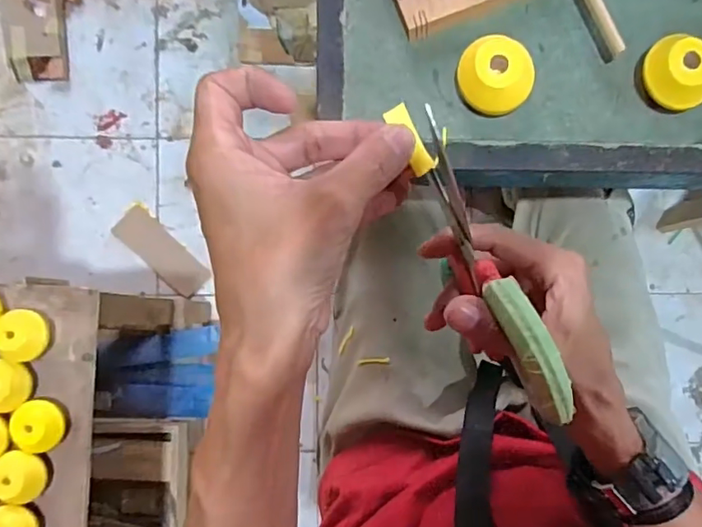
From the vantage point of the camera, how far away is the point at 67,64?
1.13m

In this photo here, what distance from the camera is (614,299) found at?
450 mm

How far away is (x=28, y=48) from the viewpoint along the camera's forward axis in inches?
44.31

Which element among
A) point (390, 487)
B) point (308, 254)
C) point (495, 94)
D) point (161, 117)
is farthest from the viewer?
point (161, 117)

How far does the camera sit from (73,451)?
0.56 m

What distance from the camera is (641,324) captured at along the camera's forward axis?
1.450 feet

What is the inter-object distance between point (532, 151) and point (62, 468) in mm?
529

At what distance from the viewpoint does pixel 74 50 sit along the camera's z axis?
3.722ft

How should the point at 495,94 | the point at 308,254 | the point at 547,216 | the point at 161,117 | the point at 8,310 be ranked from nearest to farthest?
the point at 308,254 < the point at 495,94 < the point at 547,216 < the point at 8,310 < the point at 161,117

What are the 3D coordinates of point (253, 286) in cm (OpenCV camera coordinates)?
(-3.5, 1.0, 21.0)

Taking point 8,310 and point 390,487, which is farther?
point 8,310

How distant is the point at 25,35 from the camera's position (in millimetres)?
1125

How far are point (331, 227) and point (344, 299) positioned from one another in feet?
1.09

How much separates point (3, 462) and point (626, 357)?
58.5 cm

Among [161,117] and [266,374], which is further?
[161,117]

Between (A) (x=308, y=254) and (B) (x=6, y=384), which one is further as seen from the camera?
(B) (x=6, y=384)

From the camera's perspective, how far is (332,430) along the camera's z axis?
0.47 meters

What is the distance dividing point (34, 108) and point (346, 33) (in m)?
0.95

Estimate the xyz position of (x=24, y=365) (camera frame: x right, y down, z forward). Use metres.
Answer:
(-0.302, 0.101, 0.557)

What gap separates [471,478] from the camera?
367 mm

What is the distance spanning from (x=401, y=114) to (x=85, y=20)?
1088 mm

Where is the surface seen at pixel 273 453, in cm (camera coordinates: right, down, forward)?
(-3.3, 8.6, 24.0)

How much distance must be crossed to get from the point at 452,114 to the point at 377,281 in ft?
0.63
